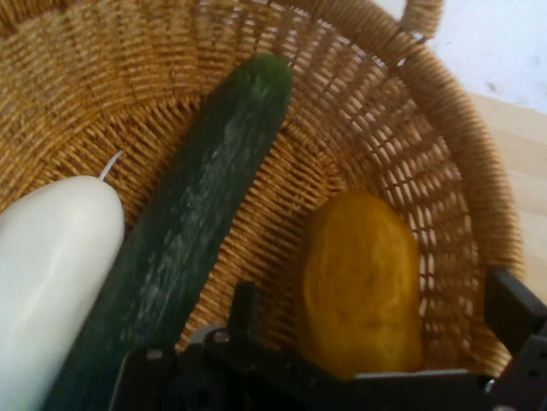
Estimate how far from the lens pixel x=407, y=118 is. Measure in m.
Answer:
0.262
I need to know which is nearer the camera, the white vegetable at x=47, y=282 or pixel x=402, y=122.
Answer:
white vegetable at x=47, y=282
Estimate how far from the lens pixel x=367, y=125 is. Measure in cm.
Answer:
28.5
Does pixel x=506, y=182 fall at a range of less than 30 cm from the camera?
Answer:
Yes.
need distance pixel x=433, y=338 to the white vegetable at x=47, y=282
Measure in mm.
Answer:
162
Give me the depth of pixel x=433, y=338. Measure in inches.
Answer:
9.1
